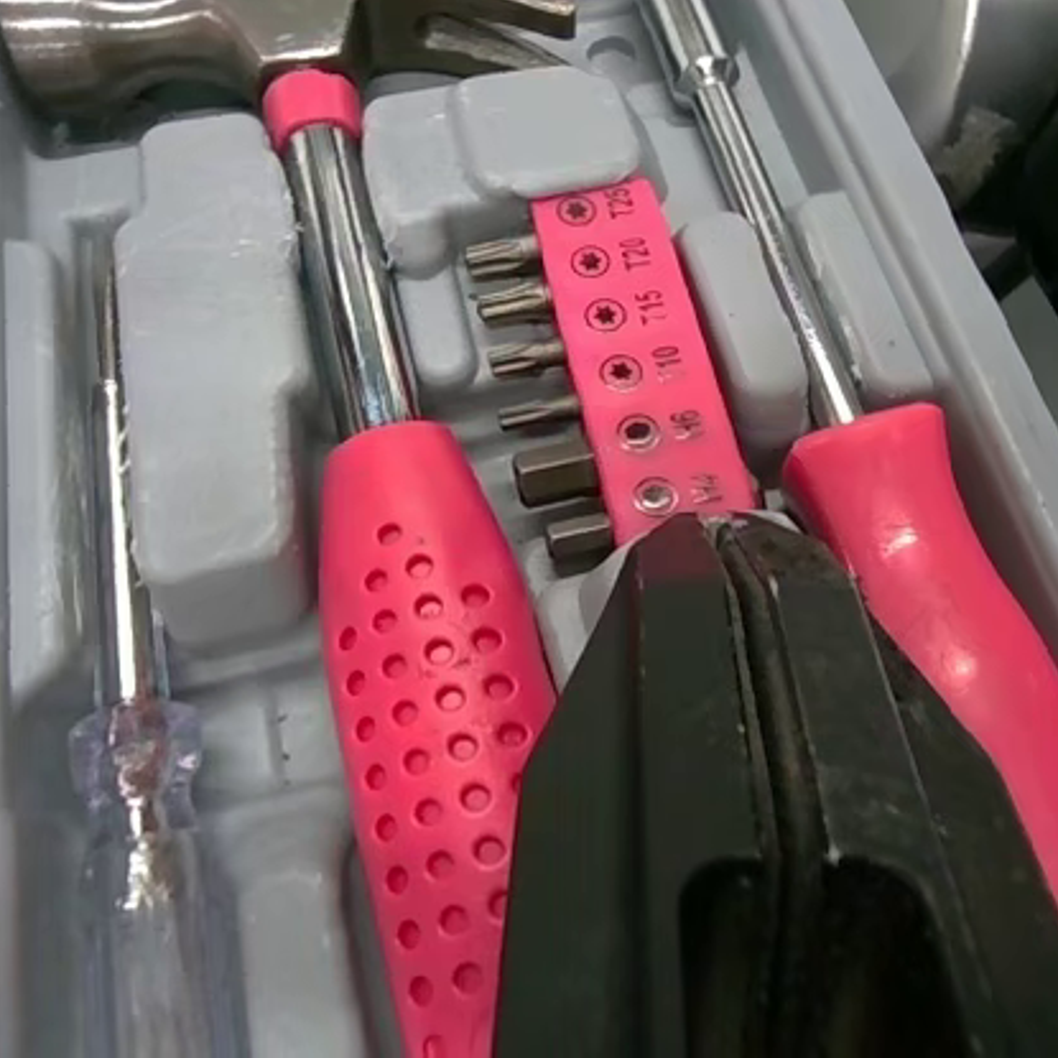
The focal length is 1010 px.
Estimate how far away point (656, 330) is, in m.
0.109
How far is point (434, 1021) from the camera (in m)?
0.082
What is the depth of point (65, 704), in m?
0.092
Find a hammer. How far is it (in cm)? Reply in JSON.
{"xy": [271, 19], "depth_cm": 12.7}
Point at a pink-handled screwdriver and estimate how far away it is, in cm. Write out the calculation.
Position in the image: (870, 478)
Opposite edges: (819, 532), (949, 472)
Apparent span = √((949 − 819)² + (532 − 472)²) = 143 px
Real span ≈ 1.6 cm
Depth = focal length × real span / apparent span = 1010 × 1.6 / 143 = 11.3 cm
